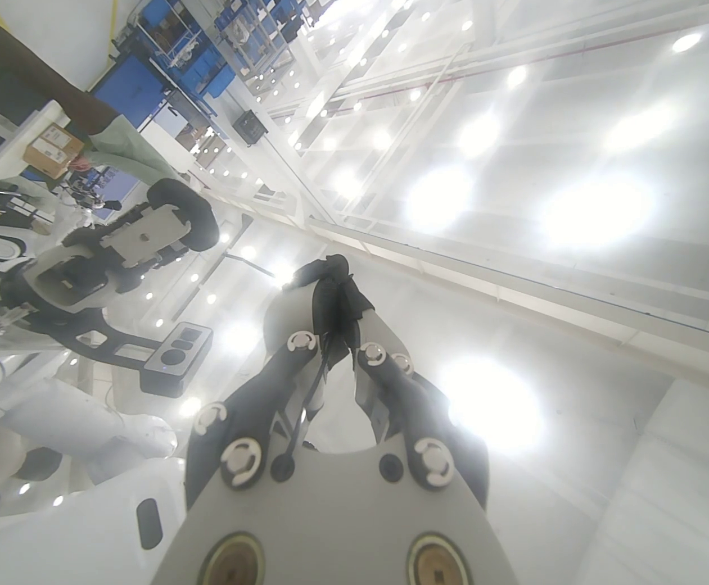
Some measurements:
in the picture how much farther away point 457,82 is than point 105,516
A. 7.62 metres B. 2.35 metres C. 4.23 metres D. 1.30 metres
C
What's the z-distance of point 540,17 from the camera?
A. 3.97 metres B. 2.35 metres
A
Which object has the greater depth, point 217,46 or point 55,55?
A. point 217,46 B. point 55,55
A
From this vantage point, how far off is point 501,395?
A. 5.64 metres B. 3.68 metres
B
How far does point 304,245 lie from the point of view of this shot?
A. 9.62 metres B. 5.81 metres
B
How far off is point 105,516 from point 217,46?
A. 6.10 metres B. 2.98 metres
A
